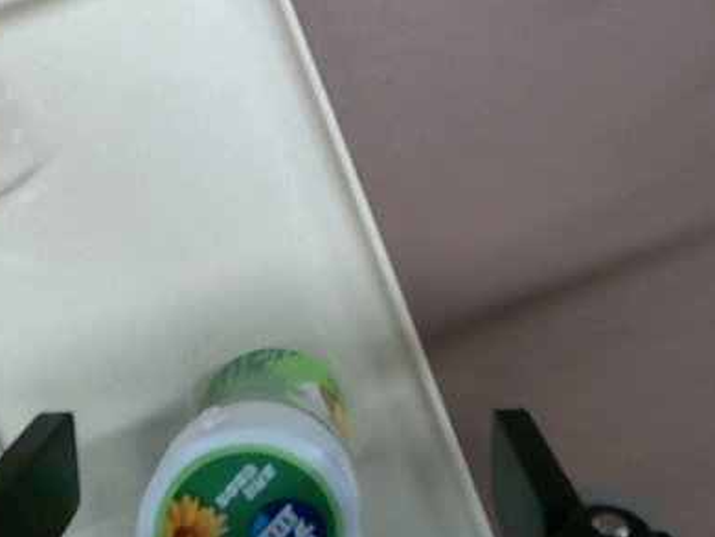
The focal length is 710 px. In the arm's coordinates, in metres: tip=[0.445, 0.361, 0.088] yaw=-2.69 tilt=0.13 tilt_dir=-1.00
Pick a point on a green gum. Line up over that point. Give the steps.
Green gum: pixel (252, 499)
Where the gripper would land: (314, 323)
Offset right in the image ≈ -0.011 m
Offset up in the image ≈ -0.025 m
Image right, in the arm's axes = (cos(yaw), sin(yaw)) = (cos(-2.69), sin(-2.69)) = (-0.900, -0.436)
Image up, in the arm's axes = (-sin(yaw), cos(yaw)) = (0.436, -0.900)
Move = offset right · image right + offset up · image up = -0.011 · (-0.900, -0.436) + (-0.025) · (0.436, -0.900) = (-0.001, 0.027) m
Goal = tip + move = (0.445, 0.361) + (-0.001, 0.027) = (0.444, 0.388) m
Distance to move = √((-0.001)² + 0.027²) = 0.027 m
Already lined up (within 0.02 m)? 0.027 ≥ 0.02, so no
